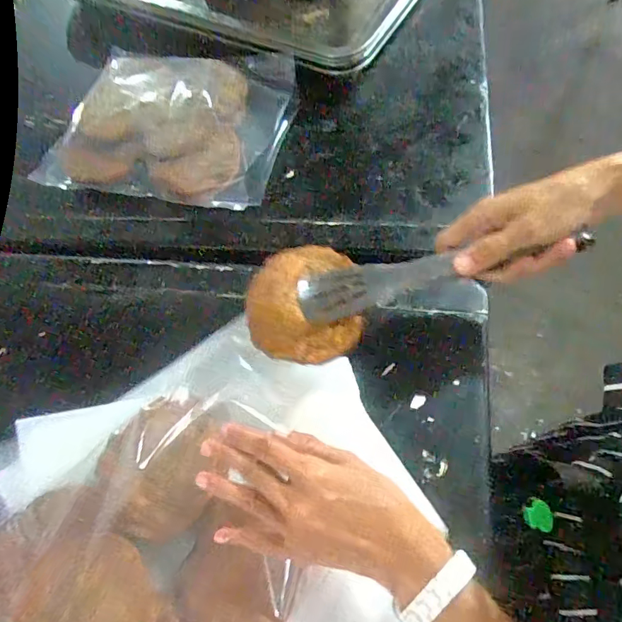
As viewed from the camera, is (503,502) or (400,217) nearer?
(503,502)

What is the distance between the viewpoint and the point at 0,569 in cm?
36.2

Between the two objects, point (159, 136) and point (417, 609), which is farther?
point (159, 136)

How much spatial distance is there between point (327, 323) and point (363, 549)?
0.16m

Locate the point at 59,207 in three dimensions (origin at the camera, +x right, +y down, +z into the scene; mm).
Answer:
(-304, -125, 568)

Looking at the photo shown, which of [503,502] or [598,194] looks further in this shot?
[503,502]

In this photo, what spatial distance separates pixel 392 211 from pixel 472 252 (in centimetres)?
19.1

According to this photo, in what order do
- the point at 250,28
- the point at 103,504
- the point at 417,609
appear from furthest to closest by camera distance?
1. the point at 250,28
2. the point at 103,504
3. the point at 417,609

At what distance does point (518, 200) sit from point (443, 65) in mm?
350

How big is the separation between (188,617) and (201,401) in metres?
0.16

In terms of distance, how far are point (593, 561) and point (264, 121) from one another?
0.54 metres

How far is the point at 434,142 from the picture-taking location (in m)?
0.56

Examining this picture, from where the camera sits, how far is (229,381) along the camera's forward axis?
424 mm

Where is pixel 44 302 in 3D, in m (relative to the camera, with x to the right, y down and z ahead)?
(-0.287, -0.009, 0.506)

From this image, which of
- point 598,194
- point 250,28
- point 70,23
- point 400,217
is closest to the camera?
point 598,194

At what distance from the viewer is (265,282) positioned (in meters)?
0.38

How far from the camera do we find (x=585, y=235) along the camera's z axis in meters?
0.35

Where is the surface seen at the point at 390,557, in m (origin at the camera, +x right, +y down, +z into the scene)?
(0.050, 0.156, 0.296)

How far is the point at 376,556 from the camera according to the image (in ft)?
0.97

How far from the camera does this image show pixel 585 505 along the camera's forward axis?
37.4 centimetres

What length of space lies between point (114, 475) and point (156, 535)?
0.06 metres

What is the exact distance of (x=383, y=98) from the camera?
576 millimetres

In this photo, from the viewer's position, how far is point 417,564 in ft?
0.96
